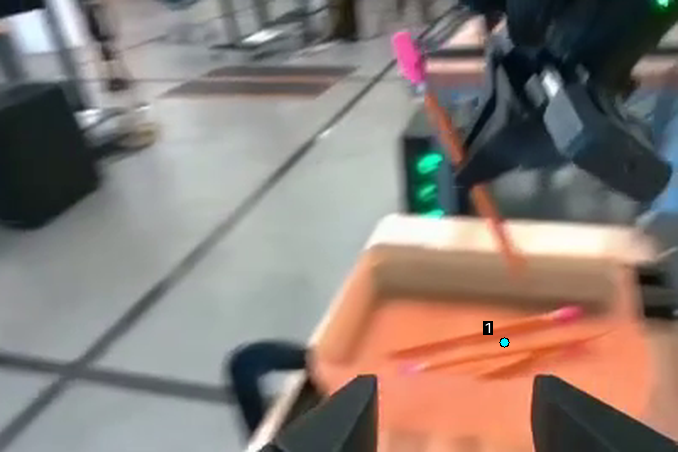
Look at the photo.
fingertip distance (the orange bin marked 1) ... 0.43m.
